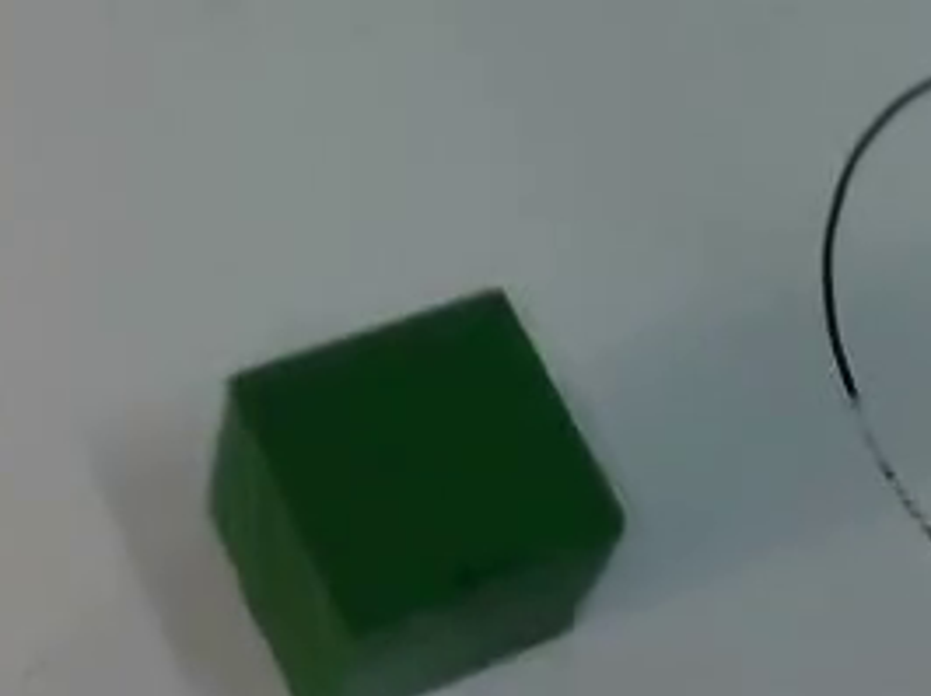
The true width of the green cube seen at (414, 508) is 6 cm.
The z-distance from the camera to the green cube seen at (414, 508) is 33 cm.
